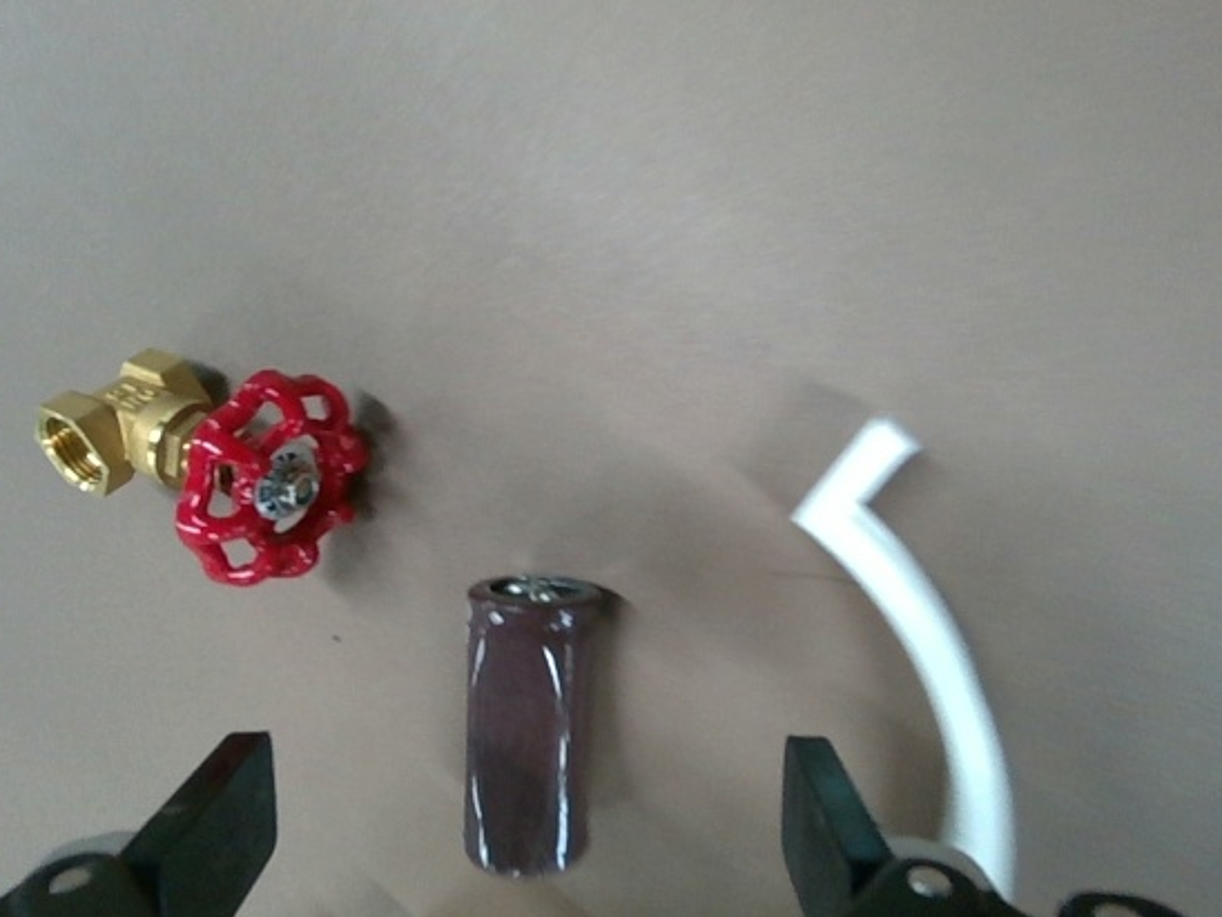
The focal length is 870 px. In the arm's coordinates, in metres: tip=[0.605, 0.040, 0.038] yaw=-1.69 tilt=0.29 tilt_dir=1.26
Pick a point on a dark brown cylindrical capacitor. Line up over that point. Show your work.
Dark brown cylindrical capacitor: pixel (534, 623)
Going straight down, the gripper lands at: (570, 733)
Gap right in the image: about -0.007 m
Gap up in the image: about 0.024 m
Image right, in the arm's axes = (cos(yaw), sin(yaw)) = (cos(-1.69), sin(-1.69)) = (-0.119, -0.993)
Image up, in the arm's axes = (-sin(yaw), cos(yaw)) = (0.993, -0.119)
Move = gap right * image right + gap up * image up = -0.007 * (-0.119, -0.993) + 0.024 * (0.993, -0.119) = (0.025, 0.004) m
Goal = tip + move = (0.605, 0.040) + (0.025, 0.004) = (0.630, 0.044) m
Length of the move = sqrt(0.025^2 + 0.004^2) = 0.025 m
Lined up already (within 0.02 m)? 0.025 >= 0.02, so no
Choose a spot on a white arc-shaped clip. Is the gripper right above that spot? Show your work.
White arc-shaped clip: pixel (835, 514)
Going straight down, the gripper lands at: (570, 733)
Gap right in the image: about 0.057 m
Gap up in the image: about 0.049 m
Image right, in the arm's axes = (cos(yaw), sin(yaw)) = (cos(-1.69), sin(-1.69)) = (-0.119, -0.993)
Image up, in the arm's axes = (-sin(yaw), cos(yaw)) = (0.993, -0.119)
Move = gap right * image right + gap up * image up = 0.057 * (-0.119, -0.993) + 0.049 * (0.993, -0.119) = (0.042, -0.062) m
Goal = tip + move = (0.605, 0.040) + (0.042, -0.062) = (0.647, -0.022) m
Length of the move = sqrt(0.042^2 + (-0.062)^2) = 0.075 m
Lined up (within 0.02 m)? 0.075 >= 0.02, so no
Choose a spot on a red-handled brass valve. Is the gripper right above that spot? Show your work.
Red-handled brass valve: pixel (259, 467)
Going straight down, the gripper lands at: (570, 733)
Gap right in the image: about -0.060 m
Gap up in the image: about 0.059 m
Image right, in the arm's axes = (cos(yaw), sin(yaw)) = (cos(-1.69), sin(-1.69)) = (-0.119, -0.993)
Image up, in the arm's axes = (-sin(yaw), cos(yaw)) = (0.993, -0.119)
Move = gap right * image right + gap up * image up = -0.060 * (-0.119, -0.993) + 0.059 * (0.993, -0.119) = (0.066, 0.053) m
Goal = tip + move = (0.605, 0.040) + (0.066, 0.053) = (0.671, 0.093) m
Length of the move = sqrt(0.066^2 + 0.053^2) = 0.085 m
Lined up (within 0.02 m)? 0.085 >= 0.02, so no
